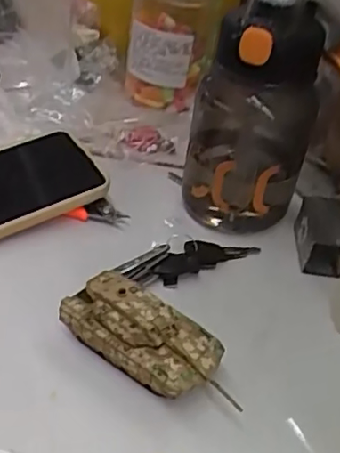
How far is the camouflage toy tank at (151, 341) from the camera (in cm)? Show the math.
Endpoints: (69, 296), (242, 411)
Real span ≈ 12.5 cm
Apparent span = √((242 − 69)² + (411 − 296)²) = 208 px
Focal length ≈ 610 px
Depth = focal length × real span / apparent span = 610 × 12.5 / 208 = 36.7 cm
